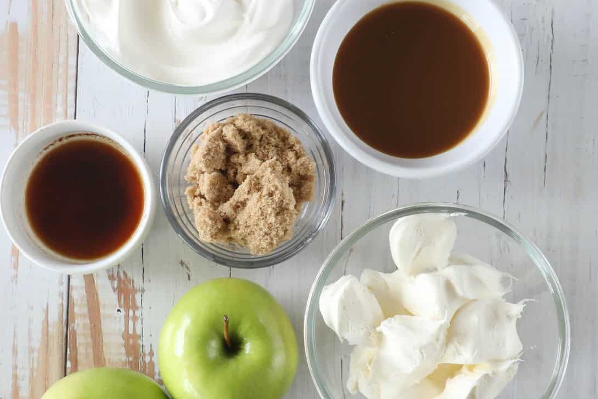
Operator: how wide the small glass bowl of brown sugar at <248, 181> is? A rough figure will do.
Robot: 9 cm
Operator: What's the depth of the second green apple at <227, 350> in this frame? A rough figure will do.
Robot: 52 cm
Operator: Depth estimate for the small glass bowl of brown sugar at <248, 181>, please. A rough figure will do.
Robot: 53 cm
